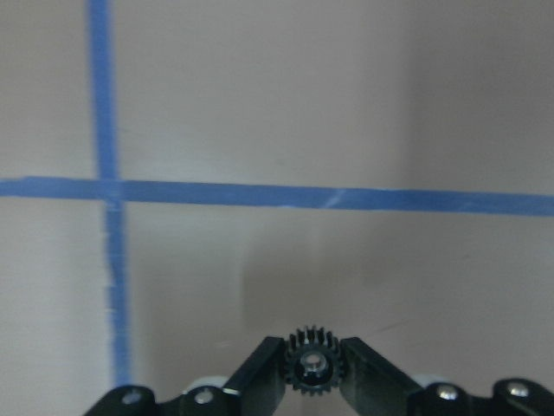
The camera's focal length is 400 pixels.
Report the depth value at the point at 207,107. Answer in centimetres. Around 18.2 cm.
What depth would a depth sensor at the camera report for the point at 296,200 (centimetres)? I'd say 18.7 cm.
What's the range from the camera to the point at 249,204 (centimetres)? It's about 18.8 cm away.
distance camera the point at 460,73
Answer in centimetres. Somewhere near 17.8 cm.
